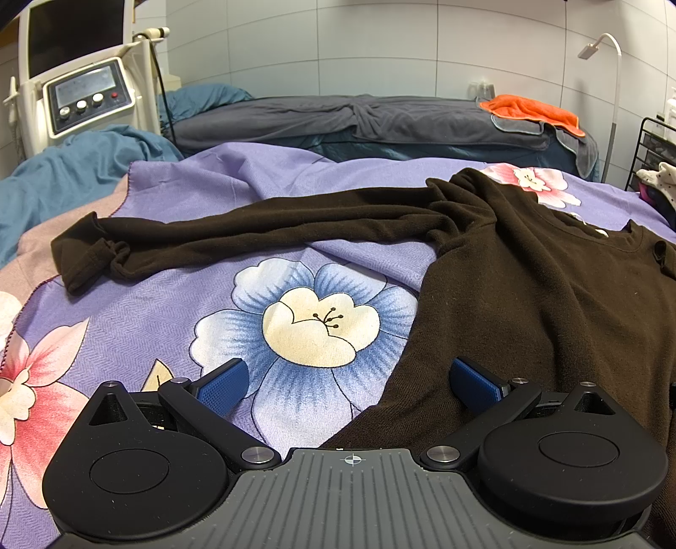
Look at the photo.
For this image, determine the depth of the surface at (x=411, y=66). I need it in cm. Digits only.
117.5
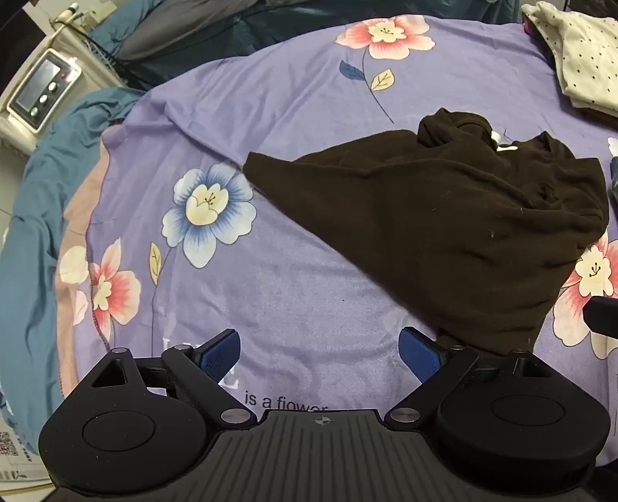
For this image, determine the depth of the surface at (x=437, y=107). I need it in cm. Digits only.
29.1
